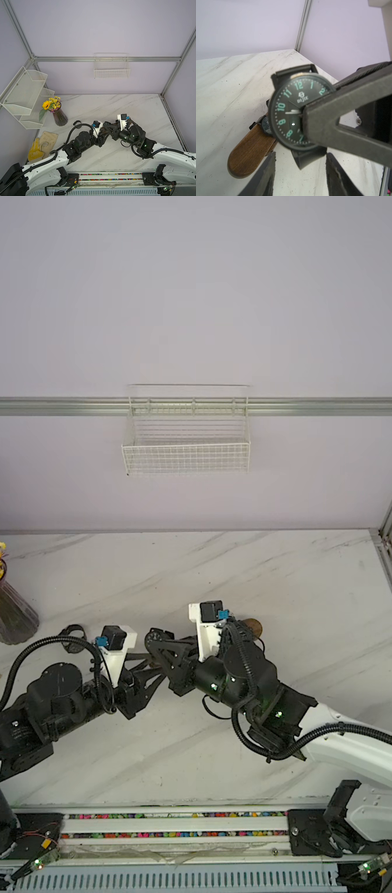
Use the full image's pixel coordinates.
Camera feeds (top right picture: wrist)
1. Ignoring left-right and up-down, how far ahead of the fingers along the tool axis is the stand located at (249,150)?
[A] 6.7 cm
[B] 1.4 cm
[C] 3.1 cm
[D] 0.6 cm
A
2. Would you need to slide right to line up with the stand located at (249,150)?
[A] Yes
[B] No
B
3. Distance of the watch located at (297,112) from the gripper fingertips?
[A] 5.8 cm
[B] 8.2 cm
A
